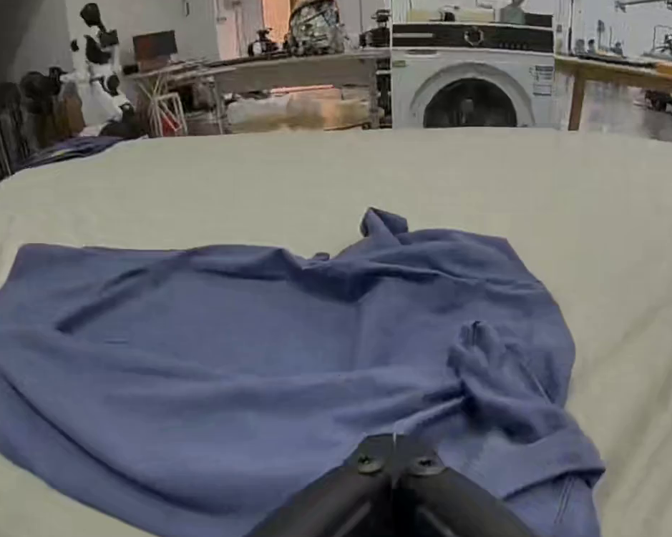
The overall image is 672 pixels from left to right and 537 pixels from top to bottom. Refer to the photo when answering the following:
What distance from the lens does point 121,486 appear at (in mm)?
222

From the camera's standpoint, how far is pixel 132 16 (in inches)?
181.18

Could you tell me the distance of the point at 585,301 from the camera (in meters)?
0.33

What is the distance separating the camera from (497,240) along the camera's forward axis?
39.9 centimetres

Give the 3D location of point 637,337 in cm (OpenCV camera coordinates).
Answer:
(25.0, 6.1, 27.4)

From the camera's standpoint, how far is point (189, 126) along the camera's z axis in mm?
4550

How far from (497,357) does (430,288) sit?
0.305ft

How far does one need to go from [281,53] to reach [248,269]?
1534 millimetres

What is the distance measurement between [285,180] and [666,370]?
60.5 centimetres

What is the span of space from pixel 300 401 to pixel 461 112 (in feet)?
4.59

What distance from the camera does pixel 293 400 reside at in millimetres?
261

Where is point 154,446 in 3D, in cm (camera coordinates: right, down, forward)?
(-12.7, 12.0, 24.6)

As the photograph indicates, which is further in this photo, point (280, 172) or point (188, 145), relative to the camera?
point (188, 145)

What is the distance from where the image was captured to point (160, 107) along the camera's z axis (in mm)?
4133

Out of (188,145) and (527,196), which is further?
(188,145)

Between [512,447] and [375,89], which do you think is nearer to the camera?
[512,447]

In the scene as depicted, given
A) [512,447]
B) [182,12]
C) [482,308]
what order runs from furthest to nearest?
[182,12] > [482,308] > [512,447]

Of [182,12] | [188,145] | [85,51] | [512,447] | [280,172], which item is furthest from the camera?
[182,12]

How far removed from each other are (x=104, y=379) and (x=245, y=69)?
61.10 inches

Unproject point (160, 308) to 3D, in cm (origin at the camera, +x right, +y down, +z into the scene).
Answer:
(-17.6, 4.0, 38.6)

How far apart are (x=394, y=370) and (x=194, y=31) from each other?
6740 mm

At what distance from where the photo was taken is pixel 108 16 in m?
4.24

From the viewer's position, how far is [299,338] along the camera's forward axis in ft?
1.09
